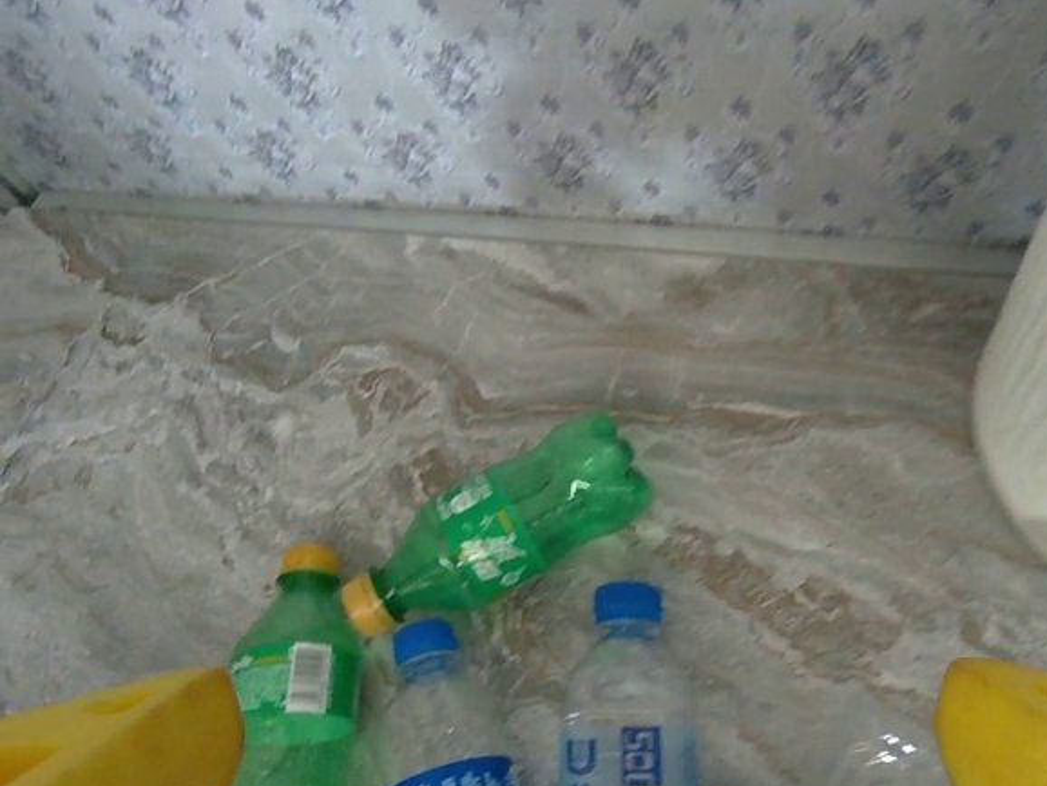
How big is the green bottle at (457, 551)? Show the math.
Physical size ≈ 15.9 cm
Edges: (347, 614), (633, 453)
Size in pixels = √((633 − 347)² + (614 − 453)²) = 328 px
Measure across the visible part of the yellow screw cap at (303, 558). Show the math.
Physical size ≈ 2.9 cm
Edges: (282, 557), (340, 561)
Size in pixels = √((340 − 282)² + (561 − 557)²) = 58 px
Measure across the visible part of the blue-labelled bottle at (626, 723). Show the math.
Physical size ≈ 5.3 cm
Edges: (564, 723), (692, 723)
Size in pixels = 692 − 564 = 128 px
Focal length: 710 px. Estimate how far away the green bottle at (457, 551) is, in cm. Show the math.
Depth = focal length × physical size / size in pixels = 710 × 15.9 / 328 = 34.4 cm
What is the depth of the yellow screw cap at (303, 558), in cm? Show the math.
Depth = focal length × physical size / size in pixels = 710 × 2.9 / 58 = 35.5 cm
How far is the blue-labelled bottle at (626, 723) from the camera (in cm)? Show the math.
Depth = focal length × physical size / size in pixels = 710 × 5.3 / 128 = 29.4 cm
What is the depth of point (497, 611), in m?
0.373
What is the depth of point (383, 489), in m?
0.419
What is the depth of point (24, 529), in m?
0.450
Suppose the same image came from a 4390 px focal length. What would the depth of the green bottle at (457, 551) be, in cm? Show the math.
Depth = focal length × physical size / size in pixels = 4390 × 15.9 / 328 = 212.8 cm
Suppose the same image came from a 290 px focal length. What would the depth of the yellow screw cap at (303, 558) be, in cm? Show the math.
Depth = focal length × physical size / size in pixels = 290 × 2.9 / 58 = 14.5 cm
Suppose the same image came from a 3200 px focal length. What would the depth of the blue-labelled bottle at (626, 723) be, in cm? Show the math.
Depth = focal length × physical size / size in pixels = 3200 × 5.3 / 128 = 132.5 cm
